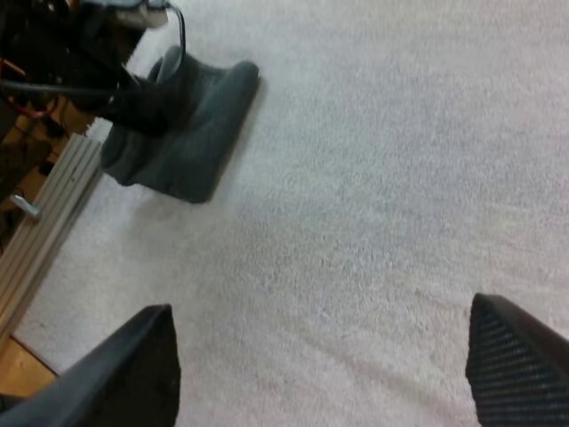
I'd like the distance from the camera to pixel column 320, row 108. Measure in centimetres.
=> Depth: 53.6cm.
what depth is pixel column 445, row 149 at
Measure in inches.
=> 17.7in or so.
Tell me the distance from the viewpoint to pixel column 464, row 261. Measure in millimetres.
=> 404mm, roughly.
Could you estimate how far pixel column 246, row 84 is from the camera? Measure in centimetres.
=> About 58.1cm.
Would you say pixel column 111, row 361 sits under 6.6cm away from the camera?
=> no
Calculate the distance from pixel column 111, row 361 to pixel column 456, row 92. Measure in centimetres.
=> I'd say 43.7cm.
